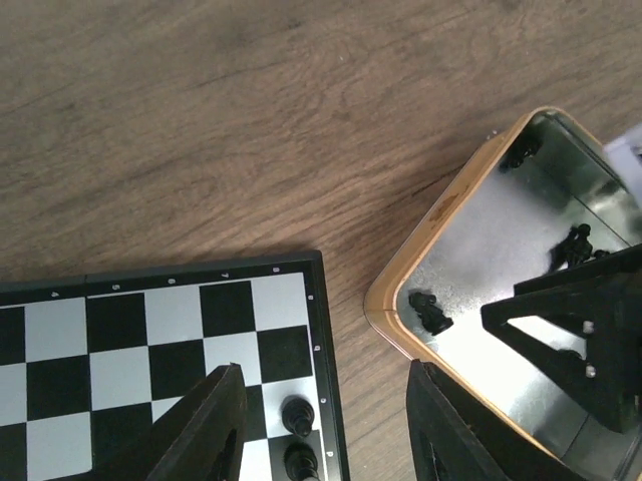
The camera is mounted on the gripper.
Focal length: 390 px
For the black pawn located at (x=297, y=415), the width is 2.0 centimetres.
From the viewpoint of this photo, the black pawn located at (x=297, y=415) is 23.3 centimetres away.
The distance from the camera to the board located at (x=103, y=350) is 22.5 centimetres.
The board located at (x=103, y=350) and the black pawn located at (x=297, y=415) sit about 11.9 centimetres from each other.
